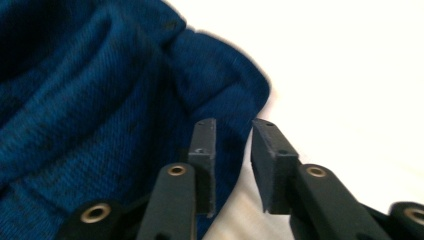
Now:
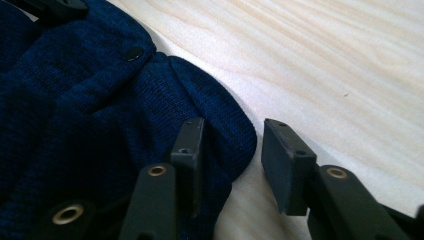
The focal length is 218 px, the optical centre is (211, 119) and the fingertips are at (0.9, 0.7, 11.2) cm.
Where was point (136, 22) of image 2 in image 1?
[166, 4]
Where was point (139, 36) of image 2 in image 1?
[172, 13]
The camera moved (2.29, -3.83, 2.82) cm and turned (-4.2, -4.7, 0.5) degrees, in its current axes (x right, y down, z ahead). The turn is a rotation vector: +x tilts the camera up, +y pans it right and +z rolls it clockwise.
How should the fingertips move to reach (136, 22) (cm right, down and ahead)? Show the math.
Match in image 1: (166, 4)
Lens distortion: small
With the camera's turn undone = (166, 4) rotated by (4.2, 4.7, -0.5) degrees = (182, -15)
Parallax in x = 182 - 136 = 46 px
Pixels from centre = 182 - 211 = -29 px
Depth = (focal length · move right - pixels from centre · move ahead) / parallax = (218 · 2.29 - (-29) · 2.82) / 46 = (499.22 - (-81.78)) / 46 = 581 / 46 = 12.6 cm
Right of the camera = (x - centre x) · depth / focal length = (136 - 211) · 12.6 / 218 = -4.3 cm
Down from the camera = (y - centre y) · depth / focal length = (22 - 119) · 12.6 / 218 = -5.6 cm
Offset = (right, down, depth) - fingertips = (-4.3, -5.6, 12.6) - (0.9, 0.7, 11.2) = (-5.2, -6.3, 1.4) cm
If I closed now, would that point be between the fingertips? no
